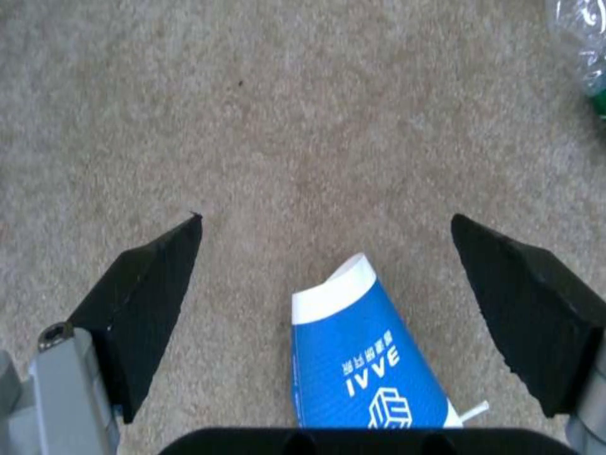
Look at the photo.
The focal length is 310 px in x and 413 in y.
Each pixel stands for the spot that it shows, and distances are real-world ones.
Operator: Please give distance of pixel (x=585, y=119) from pixel (x=166, y=28).
Robot: That's roughly 0.350 m.
Operator: please estimate depth for pixel (x=487, y=62)
Robot: 0.253 m, roughly.
Operator: How far do you reckon pixel (x=511, y=184) is from pixel (x=444, y=76)?
Robot: Just about 0.086 m.
Operator: If you measured straight from pixel (x=417, y=181) to pixel (x=487, y=62) with a ruler, what would you get?
Robot: Approximately 0.098 m.
Operator: From where this photo was taken, how far away is pixel (x=511, y=184)?
Robot: Depth: 0.247 m.
Operator: I'd like the distance from the camera to pixel (x=332, y=222).
Robot: 0.238 m.
Operator: camera to pixel (x=417, y=181) distance pls
Robot: Close to 0.244 m.
